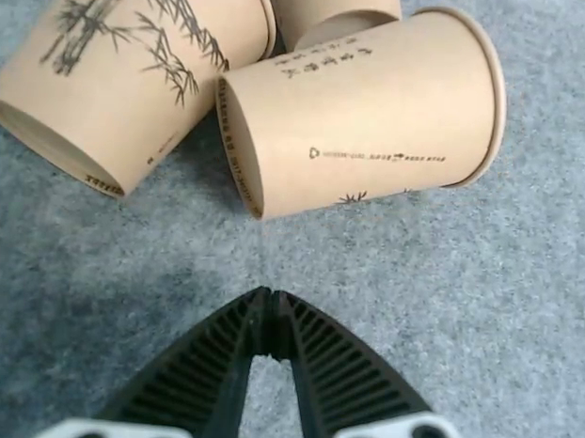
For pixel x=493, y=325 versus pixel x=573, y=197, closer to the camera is pixel x=493, y=325.
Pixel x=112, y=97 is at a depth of 136 millimetres.
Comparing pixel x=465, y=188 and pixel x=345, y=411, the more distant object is pixel x=465, y=188.
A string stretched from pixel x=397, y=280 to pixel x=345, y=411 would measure 108 millimetres.
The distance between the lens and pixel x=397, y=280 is 182 millimetres.
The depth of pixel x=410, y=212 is 196 millimetres.
